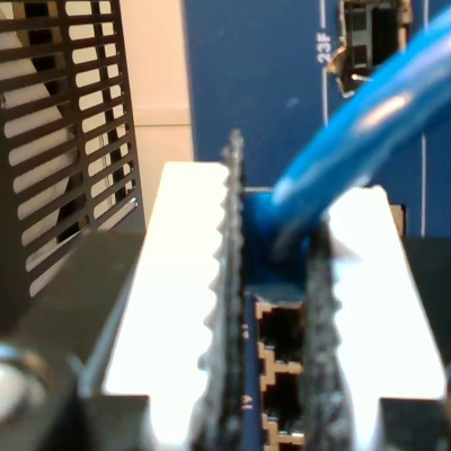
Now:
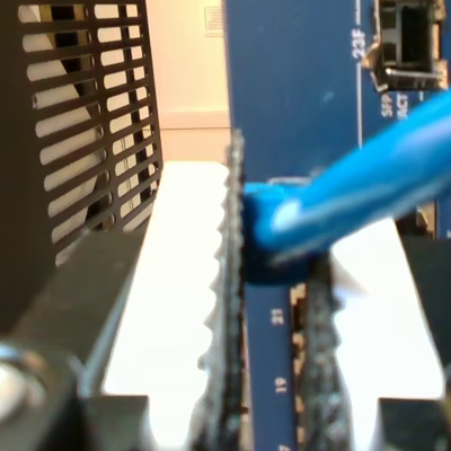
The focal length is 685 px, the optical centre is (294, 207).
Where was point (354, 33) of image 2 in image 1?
[319, 37]
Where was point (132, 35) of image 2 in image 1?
[105, 32]
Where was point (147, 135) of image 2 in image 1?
[121, 135]
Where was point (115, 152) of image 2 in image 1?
[88, 152]
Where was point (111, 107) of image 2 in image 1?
[83, 106]
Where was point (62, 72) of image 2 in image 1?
[32, 71]
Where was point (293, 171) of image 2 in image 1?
[261, 181]
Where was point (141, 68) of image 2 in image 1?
[115, 66]
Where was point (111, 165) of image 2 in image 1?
[83, 165]
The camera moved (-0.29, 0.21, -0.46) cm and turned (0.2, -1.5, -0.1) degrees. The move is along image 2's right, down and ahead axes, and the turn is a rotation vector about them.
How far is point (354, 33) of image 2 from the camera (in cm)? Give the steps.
Match in image 1: (319, 37)
Lens distortion: small
Corrected for the turn = (319, 37) rotated by (-0.2, 1.5, 0.1) degrees = (337, 39)
Parallax in x = 337 - 354 = -17 px
Pixels from centre = 337 - 294 = 43 px
Depth = (focal length × move right - pixels from centre × move ahead) / parallax = (685 × (-0.29) - 43 × (-0.46)) / (-17) = (-198.65 - (-19.78)) / (-17) = -178.87 / (-17) = 10.5 cm
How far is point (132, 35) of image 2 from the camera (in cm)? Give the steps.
Match in image 1: (105, 32)
Lens distortion: small
Corrected for the turn = (105, 32) rotated by (-0.2, 1.5, 0.1) degrees = (125, 35)
Parallax in x = 125 - 132 = -7 px, too small to triangulate
Depth ≈ 48.5 cm
